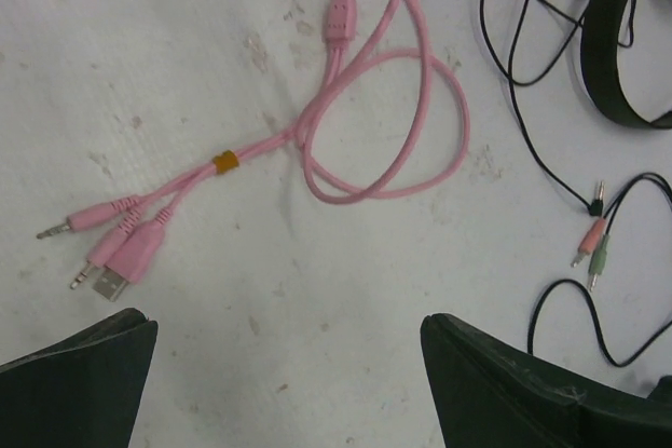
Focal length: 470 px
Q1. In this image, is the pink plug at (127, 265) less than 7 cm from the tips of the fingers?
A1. no

